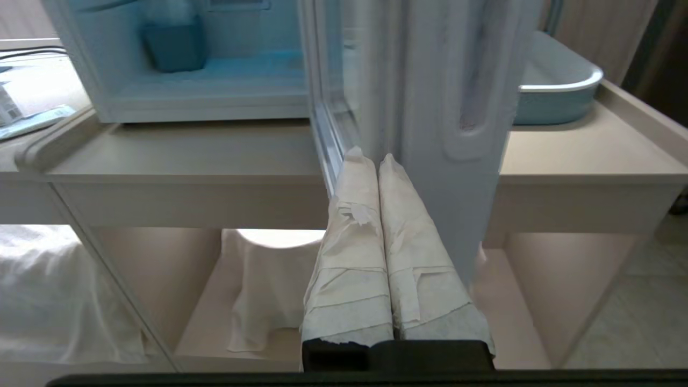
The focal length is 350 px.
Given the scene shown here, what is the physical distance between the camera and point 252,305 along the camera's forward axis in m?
0.744

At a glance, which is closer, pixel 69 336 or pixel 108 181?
pixel 108 181

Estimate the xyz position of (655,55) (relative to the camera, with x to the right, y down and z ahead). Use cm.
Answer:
(174.6, -78.2, 194.5)

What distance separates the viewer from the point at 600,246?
547mm

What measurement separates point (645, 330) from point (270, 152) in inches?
55.72

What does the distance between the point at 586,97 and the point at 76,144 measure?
0.739 m

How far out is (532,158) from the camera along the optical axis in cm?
43.8

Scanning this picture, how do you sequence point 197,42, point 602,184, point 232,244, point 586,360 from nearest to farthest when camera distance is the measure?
1. point 602,184
2. point 197,42
3. point 232,244
4. point 586,360

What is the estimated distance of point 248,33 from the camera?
2.140 feet

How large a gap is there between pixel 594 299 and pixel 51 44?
145.8 cm

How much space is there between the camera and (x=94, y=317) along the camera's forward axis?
2.486ft

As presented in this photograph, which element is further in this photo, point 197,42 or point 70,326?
point 70,326

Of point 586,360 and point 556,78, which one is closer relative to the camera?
point 556,78

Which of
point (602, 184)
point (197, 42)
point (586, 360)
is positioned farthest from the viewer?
point (586, 360)

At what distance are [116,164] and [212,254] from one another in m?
0.503

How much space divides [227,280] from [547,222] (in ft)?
2.452

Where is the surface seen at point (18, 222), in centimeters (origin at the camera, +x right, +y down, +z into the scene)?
(-49.3, 4.2, 52.8)

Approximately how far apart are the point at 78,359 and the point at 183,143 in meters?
0.629

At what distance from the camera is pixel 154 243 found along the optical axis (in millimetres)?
697

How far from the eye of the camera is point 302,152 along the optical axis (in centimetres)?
47.2

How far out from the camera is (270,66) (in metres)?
0.595

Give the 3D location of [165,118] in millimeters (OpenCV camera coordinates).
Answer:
(-272, -116, 530)

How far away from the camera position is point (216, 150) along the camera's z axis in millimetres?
485
